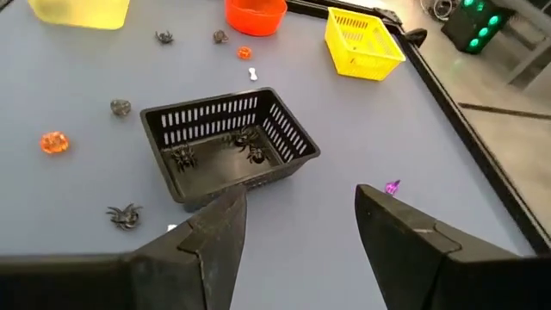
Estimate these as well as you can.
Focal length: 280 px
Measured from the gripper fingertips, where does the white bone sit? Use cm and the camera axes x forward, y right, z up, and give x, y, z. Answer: 32.7, -4.2, 14.0
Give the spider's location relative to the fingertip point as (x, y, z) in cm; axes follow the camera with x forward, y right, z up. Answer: 15.0, -14.7, -3.8
